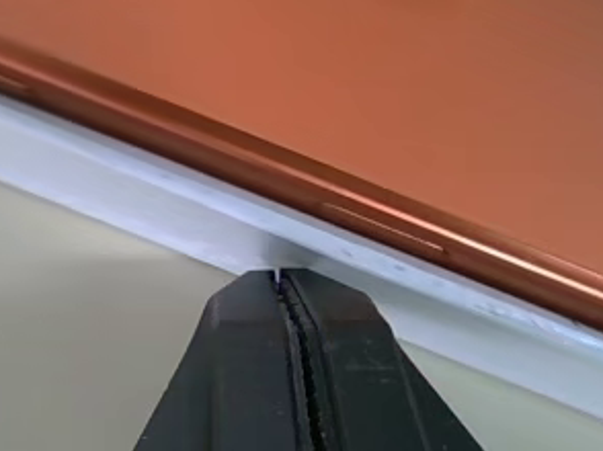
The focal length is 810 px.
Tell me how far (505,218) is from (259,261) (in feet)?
0.10

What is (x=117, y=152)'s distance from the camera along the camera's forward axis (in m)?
0.09

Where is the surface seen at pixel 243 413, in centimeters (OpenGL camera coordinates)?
(-0.5, -1.5, -6.6)

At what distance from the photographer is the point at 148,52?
0.09 m

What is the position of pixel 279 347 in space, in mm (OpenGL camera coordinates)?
(-2, -11, -74)

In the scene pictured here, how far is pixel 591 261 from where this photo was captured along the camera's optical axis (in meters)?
0.10

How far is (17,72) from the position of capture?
91 mm

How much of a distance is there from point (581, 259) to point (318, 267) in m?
0.03

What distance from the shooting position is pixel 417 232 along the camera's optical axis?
3.78 inches

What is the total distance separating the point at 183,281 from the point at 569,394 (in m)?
0.05

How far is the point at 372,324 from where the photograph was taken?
0.08 meters

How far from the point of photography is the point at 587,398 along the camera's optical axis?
0.11 m

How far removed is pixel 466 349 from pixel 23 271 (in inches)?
2.34

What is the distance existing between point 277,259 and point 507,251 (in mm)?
27

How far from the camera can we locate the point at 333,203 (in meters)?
0.10

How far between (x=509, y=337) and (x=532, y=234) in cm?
1.3

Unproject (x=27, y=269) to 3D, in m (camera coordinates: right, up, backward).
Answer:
(-0.037, -0.006, -0.106)

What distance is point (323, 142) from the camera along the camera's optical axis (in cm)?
9.6
